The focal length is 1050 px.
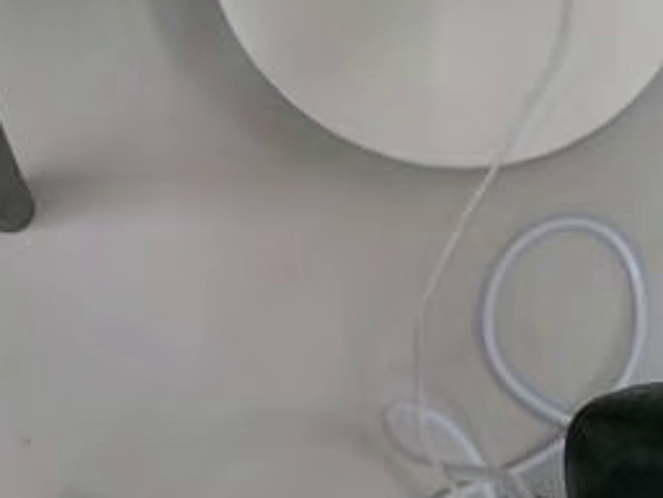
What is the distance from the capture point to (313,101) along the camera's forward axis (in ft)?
2.138

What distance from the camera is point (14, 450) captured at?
0.613m

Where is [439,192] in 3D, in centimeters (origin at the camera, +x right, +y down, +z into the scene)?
(6.7, -3.6, 69.4)

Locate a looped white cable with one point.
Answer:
(488, 483)

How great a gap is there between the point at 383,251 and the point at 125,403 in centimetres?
18.9

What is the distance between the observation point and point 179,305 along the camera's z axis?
64.9 cm

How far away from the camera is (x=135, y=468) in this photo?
626 millimetres

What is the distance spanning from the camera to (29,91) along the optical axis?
0.650 metres

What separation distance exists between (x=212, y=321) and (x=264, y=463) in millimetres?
94

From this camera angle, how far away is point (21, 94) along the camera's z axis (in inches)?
25.55

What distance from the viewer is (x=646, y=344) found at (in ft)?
2.321

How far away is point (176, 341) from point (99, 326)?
0.049 metres

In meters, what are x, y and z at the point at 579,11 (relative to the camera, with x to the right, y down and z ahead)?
(0.153, -0.148, 0.707)

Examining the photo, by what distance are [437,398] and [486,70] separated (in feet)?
0.675

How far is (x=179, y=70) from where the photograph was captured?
670mm
